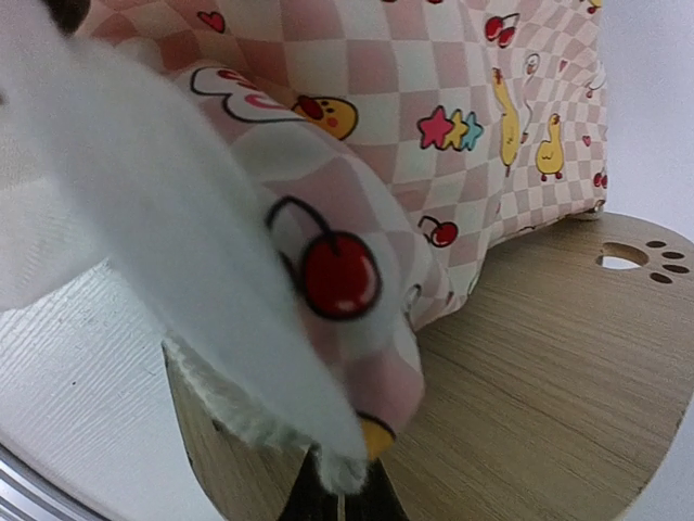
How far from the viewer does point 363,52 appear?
9.3 cm

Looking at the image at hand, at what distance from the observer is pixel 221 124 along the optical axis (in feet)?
0.213

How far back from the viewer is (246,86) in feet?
0.254

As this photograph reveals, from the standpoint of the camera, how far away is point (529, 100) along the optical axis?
7.39 inches

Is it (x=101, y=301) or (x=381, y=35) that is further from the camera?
(x=101, y=301)

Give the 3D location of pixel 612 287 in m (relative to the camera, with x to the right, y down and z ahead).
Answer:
(0.164, 0.015, 0.183)

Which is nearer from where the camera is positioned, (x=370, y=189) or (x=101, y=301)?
(x=370, y=189)

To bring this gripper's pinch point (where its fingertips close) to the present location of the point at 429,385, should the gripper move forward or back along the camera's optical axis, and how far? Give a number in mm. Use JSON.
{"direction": "forward", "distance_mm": 59}

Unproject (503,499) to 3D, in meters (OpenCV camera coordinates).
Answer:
(0.050, 0.073, 0.091)

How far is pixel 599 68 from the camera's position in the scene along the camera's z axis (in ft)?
0.669

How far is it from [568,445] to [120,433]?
0.963ft

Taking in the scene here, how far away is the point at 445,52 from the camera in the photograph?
0.348ft

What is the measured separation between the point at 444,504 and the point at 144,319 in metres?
0.221

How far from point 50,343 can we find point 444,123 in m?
0.271

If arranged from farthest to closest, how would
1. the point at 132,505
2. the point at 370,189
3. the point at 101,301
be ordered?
the point at 132,505
the point at 101,301
the point at 370,189

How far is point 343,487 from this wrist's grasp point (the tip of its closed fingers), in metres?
0.028

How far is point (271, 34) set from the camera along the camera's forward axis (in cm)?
8.4

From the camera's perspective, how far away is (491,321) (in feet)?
0.609

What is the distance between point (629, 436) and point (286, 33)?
0.167m

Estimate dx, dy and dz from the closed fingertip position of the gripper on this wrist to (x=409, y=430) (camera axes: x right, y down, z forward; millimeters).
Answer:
(26, 13, 37)

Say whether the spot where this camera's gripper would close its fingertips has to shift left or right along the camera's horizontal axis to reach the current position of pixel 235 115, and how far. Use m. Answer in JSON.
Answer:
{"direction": "left", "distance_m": 0.021}

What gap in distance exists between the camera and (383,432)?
0.198 feet

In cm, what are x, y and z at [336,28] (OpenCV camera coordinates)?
(-0.1, -6.2, 8.7)

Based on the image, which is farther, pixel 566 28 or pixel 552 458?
pixel 566 28

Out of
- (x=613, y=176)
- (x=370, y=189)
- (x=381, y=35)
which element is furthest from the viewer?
(x=613, y=176)

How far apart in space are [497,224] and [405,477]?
171 millimetres

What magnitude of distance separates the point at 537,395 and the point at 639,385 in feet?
0.150
